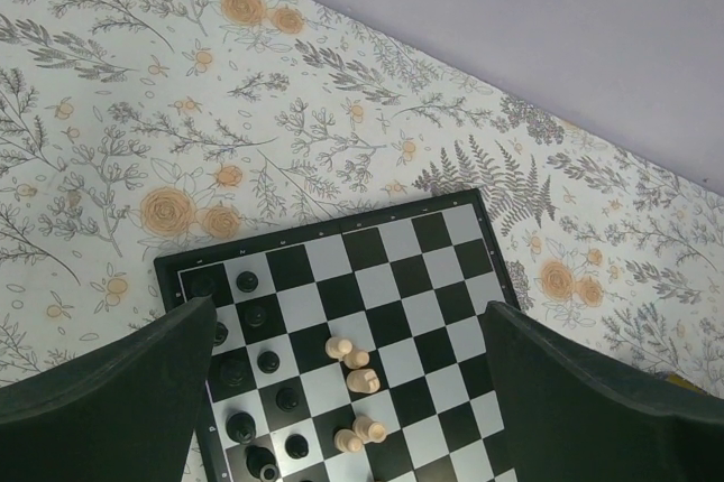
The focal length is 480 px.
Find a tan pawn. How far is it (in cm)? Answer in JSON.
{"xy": [347, 443], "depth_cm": 33.2}
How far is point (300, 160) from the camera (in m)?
0.41
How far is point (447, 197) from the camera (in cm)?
43.1
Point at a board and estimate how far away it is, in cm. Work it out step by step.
Location: (384, 277)
Edges: (321, 222), (378, 480)
Apparent size = √((378 − 321)² + (480 − 222)²) = 264 px
Real size ≈ 20.0 cm
Depth = focal length × real size ÷ apparent size = 480 × 20.0 ÷ 264 = 36.4 cm
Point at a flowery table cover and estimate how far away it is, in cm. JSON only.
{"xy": [133, 118], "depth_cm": 37.4}
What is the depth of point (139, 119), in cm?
37.5
